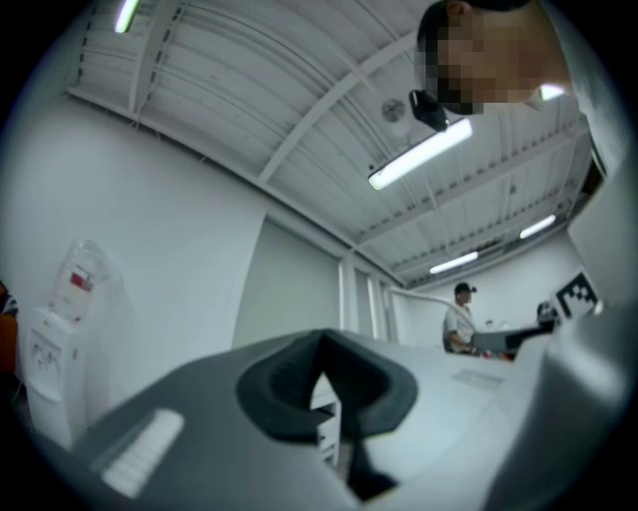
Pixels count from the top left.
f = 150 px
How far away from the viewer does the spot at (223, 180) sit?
About 1398 millimeters from the camera.

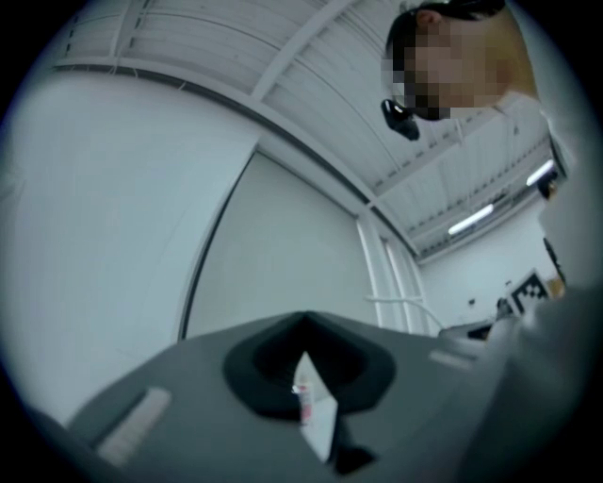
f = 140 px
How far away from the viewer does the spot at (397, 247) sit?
About 2236 millimeters from the camera.

